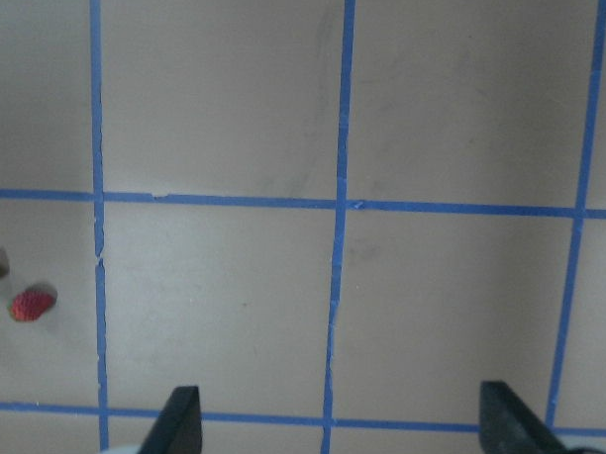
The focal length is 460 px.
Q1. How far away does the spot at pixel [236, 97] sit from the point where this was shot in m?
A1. In camera coordinates, the spot at pixel [236, 97] has a depth of 0.447m.

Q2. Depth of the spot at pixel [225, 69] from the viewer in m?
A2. The distance between the camera and the spot at pixel [225, 69] comes out to 0.443m.

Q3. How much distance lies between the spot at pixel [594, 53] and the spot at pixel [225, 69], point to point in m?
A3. Measured point to point, the spot at pixel [594, 53] and the spot at pixel [225, 69] are 0.353m apart.

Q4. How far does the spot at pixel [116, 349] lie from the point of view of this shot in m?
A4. The spot at pixel [116, 349] is at a depth of 0.486m.

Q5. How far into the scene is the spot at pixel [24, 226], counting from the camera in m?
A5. The depth at the spot at pixel [24, 226] is 0.468m.

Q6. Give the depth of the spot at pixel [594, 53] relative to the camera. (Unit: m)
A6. The spot at pixel [594, 53] sits 0.436m from the camera.

